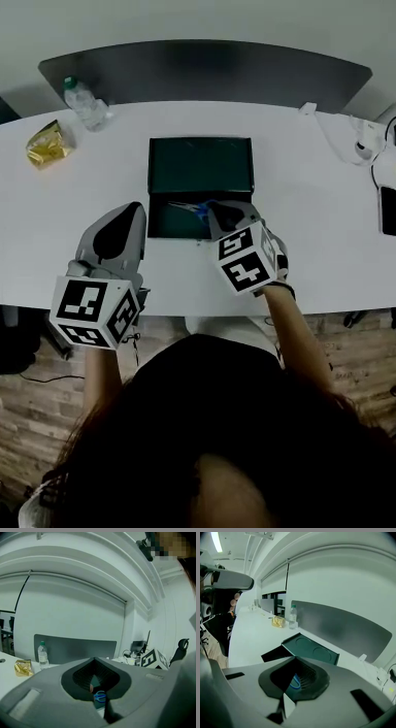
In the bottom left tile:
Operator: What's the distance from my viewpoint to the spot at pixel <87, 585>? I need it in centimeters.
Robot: 73.3 centimeters.
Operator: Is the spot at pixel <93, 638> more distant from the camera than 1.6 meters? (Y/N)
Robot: N.
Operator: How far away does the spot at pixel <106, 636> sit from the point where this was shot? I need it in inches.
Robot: 37.1 inches.
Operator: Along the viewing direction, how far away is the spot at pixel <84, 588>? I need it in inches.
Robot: 28.4 inches.
